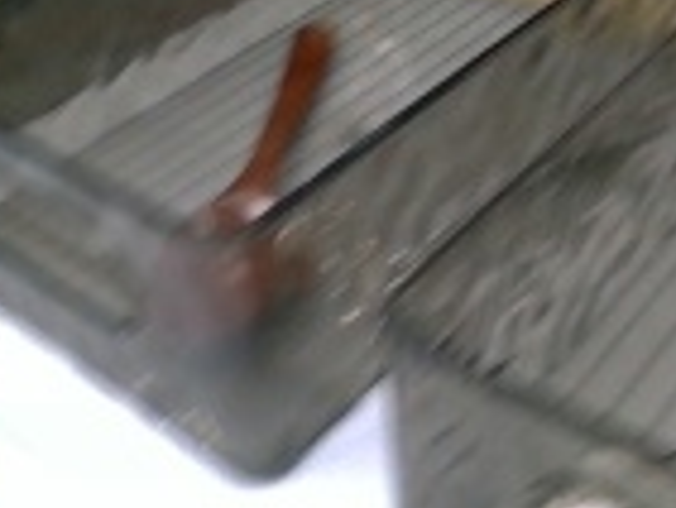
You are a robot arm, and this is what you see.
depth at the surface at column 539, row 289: 9.6 inches
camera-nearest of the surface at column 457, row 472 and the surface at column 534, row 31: the surface at column 457, row 472
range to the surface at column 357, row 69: 15.5 inches
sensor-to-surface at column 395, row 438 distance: 7.8 inches
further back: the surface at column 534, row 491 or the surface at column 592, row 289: the surface at column 592, row 289
